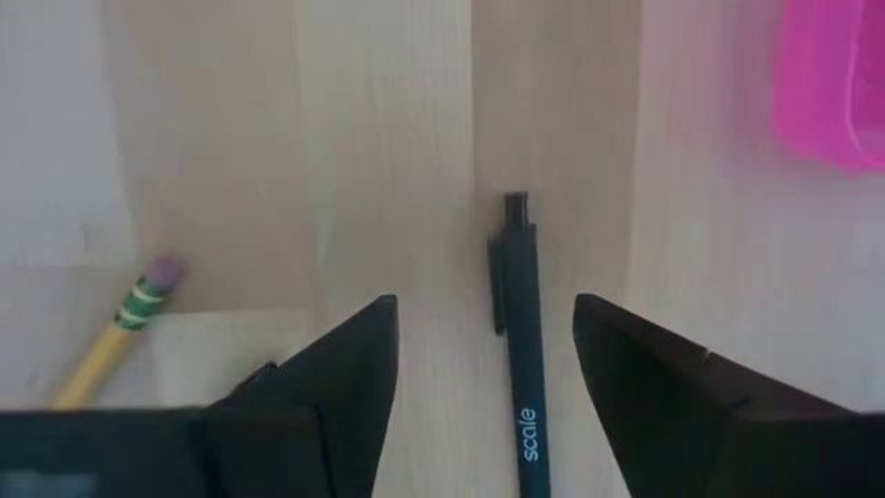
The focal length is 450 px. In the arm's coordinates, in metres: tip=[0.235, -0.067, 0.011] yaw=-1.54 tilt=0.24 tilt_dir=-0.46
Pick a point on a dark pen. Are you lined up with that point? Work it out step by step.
Dark pen: at (522, 347)
Going straight down, the gripper lands at: (467, 298)
Error right in the image: about 0.017 m
Error up in the image: about -0.017 m
Image right, in the arm's axes = (cos(yaw), sin(yaw)) = (cos(-1.54), sin(-1.54)) = (0.031, -1.000)
Image up, in the arm's axes = (-sin(yaw), cos(yaw)) = (1.000, 0.031)
Move = error right * image right + error up * image up = 0.017 * (0.031, -1.000) + (-0.017) * (1.000, 0.031) = (-0.016, -0.018) m
New position = tip + move = (0.235, -0.067) + (-0.016, -0.018) = (0.219, -0.085) m
Length of the move = sqrt((-0.016)^2 + (-0.018)^2) = 0.024 m
Lined up (within 0.02 m)? 0.024 >= 0.02, so no
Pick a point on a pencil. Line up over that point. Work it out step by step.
Pencil: at (118, 332)
Going straight down, the gripper lands at: (467, 298)
Error right in the image: about -0.096 m
Error up in the image: about -0.006 m
Image right, in the arm's axes = (cos(yaw), sin(yaw)) = (cos(-1.54), sin(-1.54)) = (0.031, -1.000)
Image up, in the arm's axes = (-sin(yaw), cos(yaw)) = (1.000, 0.031)
Move = error right * image right + error up * image up = -0.096 * (0.031, -1.000) + (-0.006) * (1.000, 0.031) = (-0.009, 0.096) m
New position = tip + move = (0.235, -0.067) + (-0.009, 0.096) = (0.226, 0.029) m
Length of the move = sqrt((-0.009)^2 + 0.096^2) = 0.096 m
Lined up to begin with (within 0.02 m)? 0.096 >= 0.02, so no
